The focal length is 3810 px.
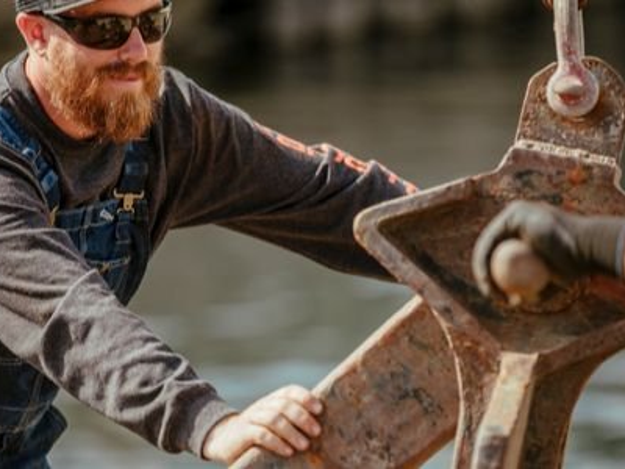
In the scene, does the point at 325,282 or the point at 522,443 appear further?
the point at 325,282

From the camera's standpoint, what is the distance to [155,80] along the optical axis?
301 inches

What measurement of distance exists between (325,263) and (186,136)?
56 cm

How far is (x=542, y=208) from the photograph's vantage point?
5.54m

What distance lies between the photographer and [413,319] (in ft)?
21.3

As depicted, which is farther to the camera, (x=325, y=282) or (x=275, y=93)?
(x=275, y=93)

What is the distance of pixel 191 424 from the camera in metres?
6.52

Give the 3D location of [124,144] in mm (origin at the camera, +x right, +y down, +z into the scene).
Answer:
(-387, -185, 7831)

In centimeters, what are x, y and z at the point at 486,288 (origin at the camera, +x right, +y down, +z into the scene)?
(26, 8, 560)

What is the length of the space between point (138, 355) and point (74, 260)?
41 centimetres

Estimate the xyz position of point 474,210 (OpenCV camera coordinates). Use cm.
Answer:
(27, -4, 628)

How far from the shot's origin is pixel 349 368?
6553 millimetres

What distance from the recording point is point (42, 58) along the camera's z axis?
7740 mm

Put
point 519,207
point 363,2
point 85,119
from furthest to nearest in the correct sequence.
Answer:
point 363,2 > point 85,119 > point 519,207

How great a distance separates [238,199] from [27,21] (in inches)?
25.6

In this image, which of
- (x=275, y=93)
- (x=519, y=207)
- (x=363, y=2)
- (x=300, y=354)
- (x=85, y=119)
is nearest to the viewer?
(x=519, y=207)

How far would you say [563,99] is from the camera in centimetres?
633

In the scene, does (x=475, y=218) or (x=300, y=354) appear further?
(x=300, y=354)

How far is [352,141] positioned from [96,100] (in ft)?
88.0

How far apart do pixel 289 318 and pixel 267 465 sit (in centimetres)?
1799

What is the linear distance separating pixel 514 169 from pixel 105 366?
2.80ft

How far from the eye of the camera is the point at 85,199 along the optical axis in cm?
767

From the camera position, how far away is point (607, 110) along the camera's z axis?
6366mm
